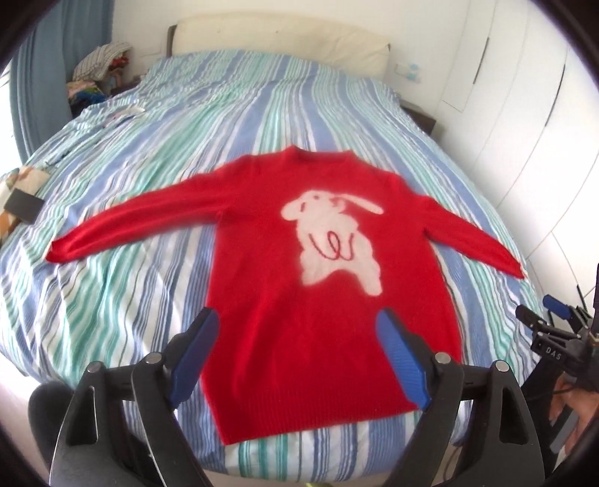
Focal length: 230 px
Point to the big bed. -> column 134, row 167
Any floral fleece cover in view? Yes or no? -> no
